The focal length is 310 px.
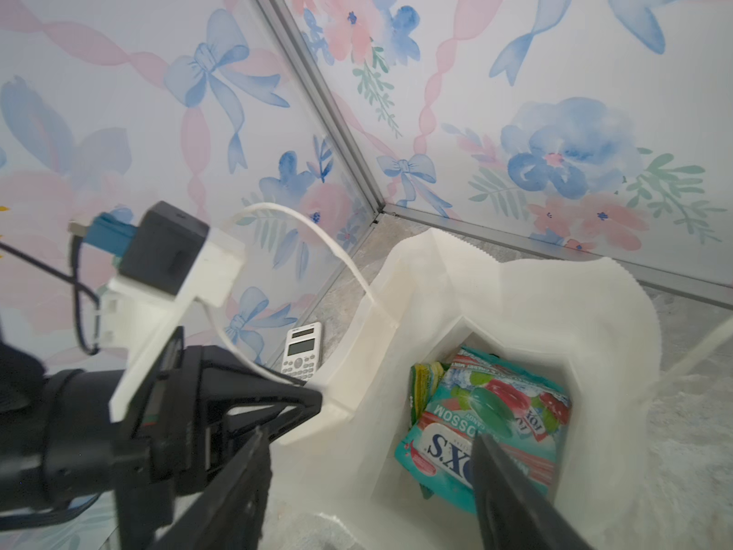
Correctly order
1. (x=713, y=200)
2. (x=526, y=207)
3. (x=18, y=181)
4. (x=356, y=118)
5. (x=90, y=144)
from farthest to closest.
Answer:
1. (x=356, y=118)
2. (x=526, y=207)
3. (x=90, y=144)
4. (x=18, y=181)
5. (x=713, y=200)

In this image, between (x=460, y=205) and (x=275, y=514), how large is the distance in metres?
0.56

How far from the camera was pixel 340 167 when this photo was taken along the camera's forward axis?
2.185 feet

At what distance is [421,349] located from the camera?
326mm

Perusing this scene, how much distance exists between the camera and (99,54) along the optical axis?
1.228 ft

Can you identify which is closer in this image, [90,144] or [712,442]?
[712,442]

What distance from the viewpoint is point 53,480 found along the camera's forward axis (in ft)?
0.46

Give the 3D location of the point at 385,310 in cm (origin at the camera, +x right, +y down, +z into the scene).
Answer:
(1.5, 2.6, 24.0)

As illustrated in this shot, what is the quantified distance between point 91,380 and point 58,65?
39.0cm

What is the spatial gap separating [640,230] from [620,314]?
302 millimetres

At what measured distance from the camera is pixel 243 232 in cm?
56.1

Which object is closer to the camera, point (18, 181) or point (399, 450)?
point (399, 450)

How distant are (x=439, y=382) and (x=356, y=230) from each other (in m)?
0.47

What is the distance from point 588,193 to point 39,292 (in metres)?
0.71

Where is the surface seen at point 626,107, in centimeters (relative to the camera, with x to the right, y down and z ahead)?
(26.0, -15.7, 30.3)

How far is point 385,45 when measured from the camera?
42.3 cm

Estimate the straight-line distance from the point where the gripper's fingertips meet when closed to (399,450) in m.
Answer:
0.24

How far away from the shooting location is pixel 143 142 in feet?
1.40

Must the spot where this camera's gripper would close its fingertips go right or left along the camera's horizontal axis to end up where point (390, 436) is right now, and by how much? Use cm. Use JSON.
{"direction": "right", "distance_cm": 2.3}

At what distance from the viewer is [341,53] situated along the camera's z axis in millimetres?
482

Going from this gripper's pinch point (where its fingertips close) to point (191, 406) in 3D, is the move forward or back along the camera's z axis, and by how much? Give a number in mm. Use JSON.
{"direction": "forward", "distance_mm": 57}

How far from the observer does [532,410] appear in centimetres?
30.6

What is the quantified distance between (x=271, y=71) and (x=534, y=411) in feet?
1.95

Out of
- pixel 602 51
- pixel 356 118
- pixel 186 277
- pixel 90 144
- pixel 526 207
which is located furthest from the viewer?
pixel 356 118

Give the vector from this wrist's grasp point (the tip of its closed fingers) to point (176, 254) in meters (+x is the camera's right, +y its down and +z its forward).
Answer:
(-0.086, -0.059, 0.046)

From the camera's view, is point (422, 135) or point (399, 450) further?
point (422, 135)

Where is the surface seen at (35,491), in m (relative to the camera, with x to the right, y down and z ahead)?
(-0.148, 0.091, 0.140)
